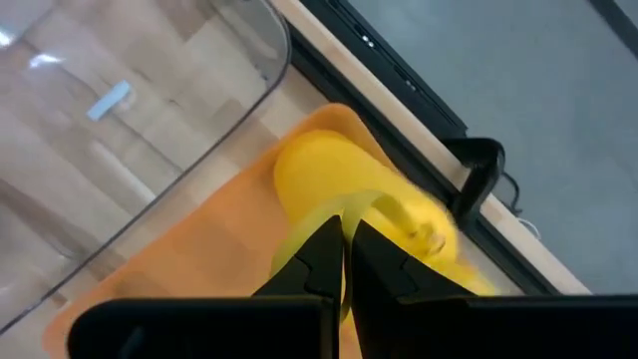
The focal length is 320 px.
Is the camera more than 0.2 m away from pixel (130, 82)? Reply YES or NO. YES.
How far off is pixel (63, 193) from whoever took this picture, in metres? Approximately 0.263 m.
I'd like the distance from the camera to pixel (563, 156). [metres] Approximately 1.276 m.
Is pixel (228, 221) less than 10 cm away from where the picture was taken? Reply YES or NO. NO.
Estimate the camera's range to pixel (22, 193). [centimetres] Approximately 26.0 cm.
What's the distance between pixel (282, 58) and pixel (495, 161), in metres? Approximately 0.193 m.
